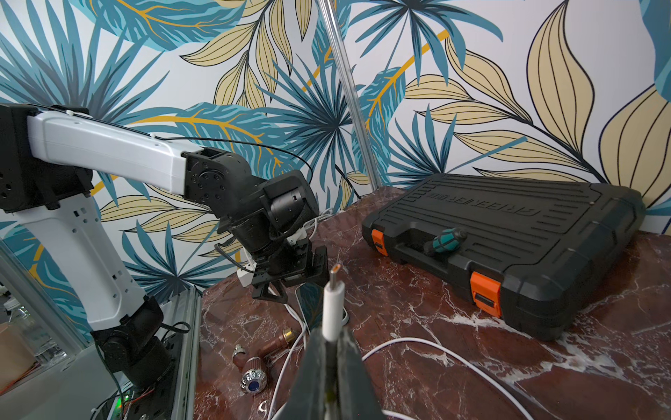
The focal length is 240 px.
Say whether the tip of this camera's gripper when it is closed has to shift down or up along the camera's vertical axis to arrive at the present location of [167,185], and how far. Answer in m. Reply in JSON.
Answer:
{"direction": "up", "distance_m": 0.076}

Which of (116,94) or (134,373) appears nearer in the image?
(134,373)

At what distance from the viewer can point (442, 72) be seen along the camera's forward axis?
559mm

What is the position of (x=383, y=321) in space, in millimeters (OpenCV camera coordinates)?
(88, 177, 389)

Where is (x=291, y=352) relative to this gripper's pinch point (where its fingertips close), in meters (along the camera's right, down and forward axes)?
(-0.064, 0.176, 0.299)

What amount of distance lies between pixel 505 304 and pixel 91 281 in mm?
581

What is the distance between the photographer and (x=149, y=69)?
0.60 metres

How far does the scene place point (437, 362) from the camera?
0.31m

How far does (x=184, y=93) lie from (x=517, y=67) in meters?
0.78

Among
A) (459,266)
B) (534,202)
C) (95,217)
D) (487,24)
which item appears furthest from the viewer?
(487,24)

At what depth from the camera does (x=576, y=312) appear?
277 millimetres

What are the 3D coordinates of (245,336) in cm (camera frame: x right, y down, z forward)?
(-17.0, 24.2, 47.3)

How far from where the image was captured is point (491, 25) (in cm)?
44.4

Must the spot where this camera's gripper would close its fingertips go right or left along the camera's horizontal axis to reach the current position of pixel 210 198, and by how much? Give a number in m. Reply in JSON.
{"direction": "left", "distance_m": 0.151}

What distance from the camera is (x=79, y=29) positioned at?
536mm

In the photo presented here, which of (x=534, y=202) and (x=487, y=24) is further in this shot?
(x=487, y=24)

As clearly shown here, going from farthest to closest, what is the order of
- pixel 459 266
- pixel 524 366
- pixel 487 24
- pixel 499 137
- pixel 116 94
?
1. pixel 116 94
2. pixel 499 137
3. pixel 487 24
4. pixel 459 266
5. pixel 524 366

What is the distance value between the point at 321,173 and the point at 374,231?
1.343ft

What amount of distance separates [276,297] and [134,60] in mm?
651

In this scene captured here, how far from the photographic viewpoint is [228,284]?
0.68m

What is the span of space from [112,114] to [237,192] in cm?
55.4

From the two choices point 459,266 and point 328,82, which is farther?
point 328,82

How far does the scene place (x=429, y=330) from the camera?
1.142 feet

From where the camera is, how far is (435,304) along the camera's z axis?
383 mm

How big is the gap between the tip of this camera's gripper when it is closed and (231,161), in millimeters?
271

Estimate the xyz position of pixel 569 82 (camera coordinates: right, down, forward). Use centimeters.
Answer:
(39.5, -19.0, 38.7)

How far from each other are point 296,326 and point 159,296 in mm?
523
